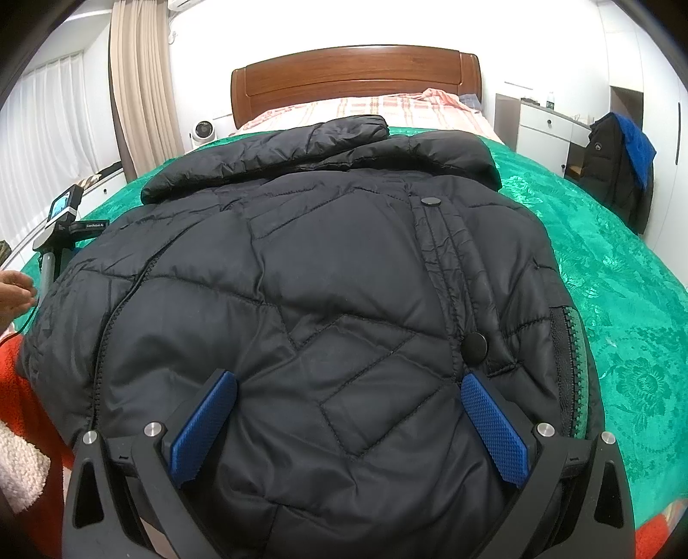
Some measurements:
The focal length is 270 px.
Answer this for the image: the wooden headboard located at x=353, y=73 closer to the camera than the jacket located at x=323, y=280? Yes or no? No.
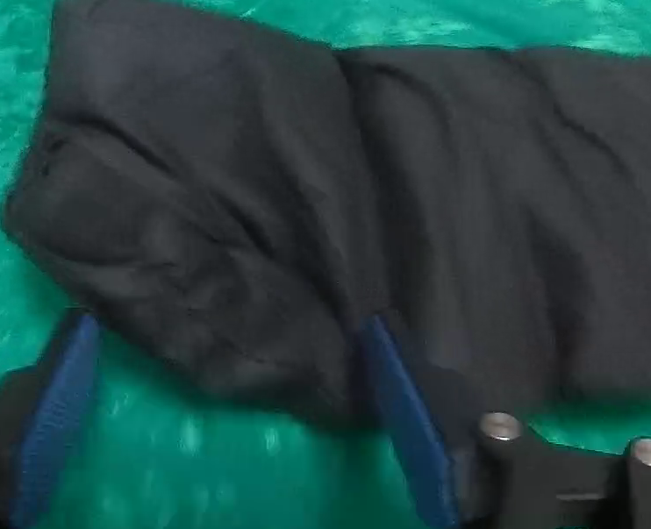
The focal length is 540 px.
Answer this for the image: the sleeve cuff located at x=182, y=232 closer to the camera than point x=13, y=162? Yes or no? Yes.
